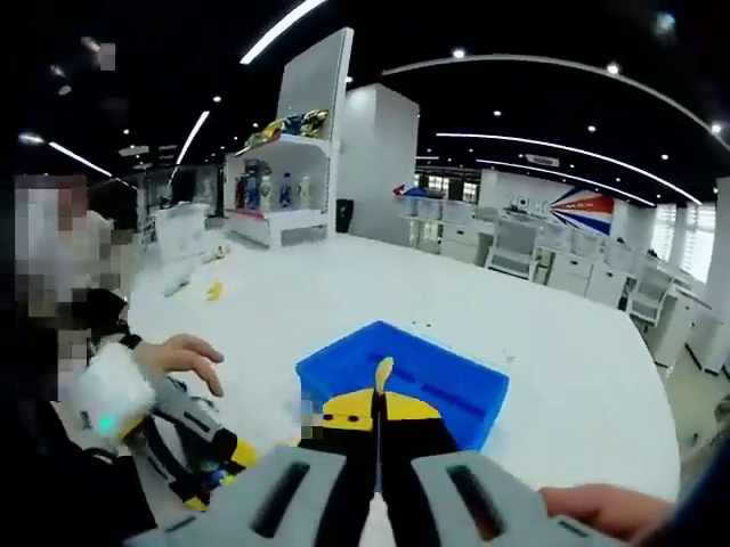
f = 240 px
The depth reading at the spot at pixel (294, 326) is 0.48 metres.
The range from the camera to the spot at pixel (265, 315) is 0.51 metres.
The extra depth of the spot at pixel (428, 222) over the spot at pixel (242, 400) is 2.33 metres.
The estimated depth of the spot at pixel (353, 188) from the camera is 2.90 metres.
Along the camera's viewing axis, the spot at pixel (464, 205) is 2.42 metres out.
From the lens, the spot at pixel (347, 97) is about 2.68 metres away.
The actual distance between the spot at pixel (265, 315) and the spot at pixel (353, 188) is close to 2.67 metres.
